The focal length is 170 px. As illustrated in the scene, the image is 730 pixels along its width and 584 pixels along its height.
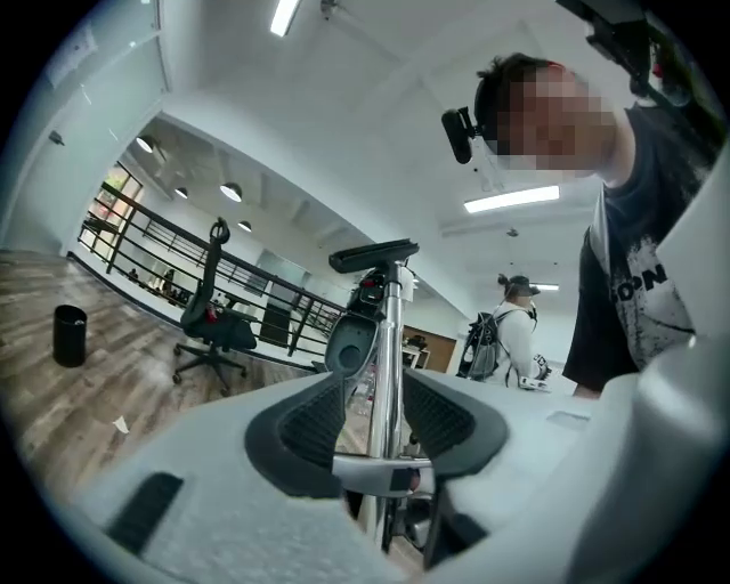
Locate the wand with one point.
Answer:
(387, 343)

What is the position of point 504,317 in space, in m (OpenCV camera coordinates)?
(0.846, 0.176, 0.911)

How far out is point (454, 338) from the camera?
15.041ft

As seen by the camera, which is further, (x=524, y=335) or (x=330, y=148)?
(x=330, y=148)

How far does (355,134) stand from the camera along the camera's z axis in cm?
229.6

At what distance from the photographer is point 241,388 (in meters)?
1.054

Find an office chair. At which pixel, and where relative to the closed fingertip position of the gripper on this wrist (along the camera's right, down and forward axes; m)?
[217, 324], offset (-1.057, 0.186, 0.831)

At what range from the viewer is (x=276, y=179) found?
1.893 meters

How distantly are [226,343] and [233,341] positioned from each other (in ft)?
0.176

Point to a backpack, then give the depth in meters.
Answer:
(485, 350), 0.900 meters

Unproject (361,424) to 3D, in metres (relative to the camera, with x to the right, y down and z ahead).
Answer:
(-0.078, 1.182, 1.271)

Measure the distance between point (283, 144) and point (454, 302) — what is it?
15.008 feet

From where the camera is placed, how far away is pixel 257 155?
1.585 m

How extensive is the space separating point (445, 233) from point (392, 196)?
4.768 ft

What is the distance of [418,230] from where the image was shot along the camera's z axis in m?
3.160

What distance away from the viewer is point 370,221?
8.425 ft

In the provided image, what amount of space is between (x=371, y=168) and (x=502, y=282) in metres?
2.633

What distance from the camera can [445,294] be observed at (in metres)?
3.755

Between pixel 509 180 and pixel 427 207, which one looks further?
pixel 427 207

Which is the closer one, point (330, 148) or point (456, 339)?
point (330, 148)
